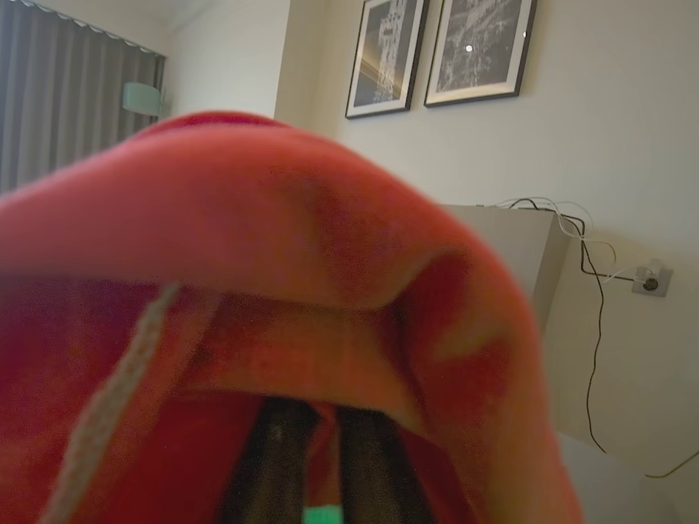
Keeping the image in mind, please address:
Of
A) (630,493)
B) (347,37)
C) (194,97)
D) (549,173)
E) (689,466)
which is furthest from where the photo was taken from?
(194,97)

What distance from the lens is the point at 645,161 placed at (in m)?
1.11

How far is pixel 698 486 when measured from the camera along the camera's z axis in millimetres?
963

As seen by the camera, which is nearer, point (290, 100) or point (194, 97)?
point (290, 100)

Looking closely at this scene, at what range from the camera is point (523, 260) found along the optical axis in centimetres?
103.3

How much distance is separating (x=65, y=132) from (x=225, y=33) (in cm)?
148.9

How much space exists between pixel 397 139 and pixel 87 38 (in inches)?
104.33

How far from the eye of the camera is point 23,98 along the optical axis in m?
2.37

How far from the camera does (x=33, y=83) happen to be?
2393 mm

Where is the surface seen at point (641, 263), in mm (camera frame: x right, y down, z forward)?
(850, 3, 1101)

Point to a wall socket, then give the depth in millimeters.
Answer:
(650, 279), 1065 millimeters

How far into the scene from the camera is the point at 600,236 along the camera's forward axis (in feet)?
3.87

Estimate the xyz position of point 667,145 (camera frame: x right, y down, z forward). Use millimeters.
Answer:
(911, -334, 1074)

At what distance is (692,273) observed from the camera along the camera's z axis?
1.02 metres

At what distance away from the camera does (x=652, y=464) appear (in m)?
1.03

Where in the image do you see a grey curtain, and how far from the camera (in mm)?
[54, 95], 2495 mm

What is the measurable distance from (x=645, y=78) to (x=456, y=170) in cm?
63.5

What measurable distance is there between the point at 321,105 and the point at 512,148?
1.15m
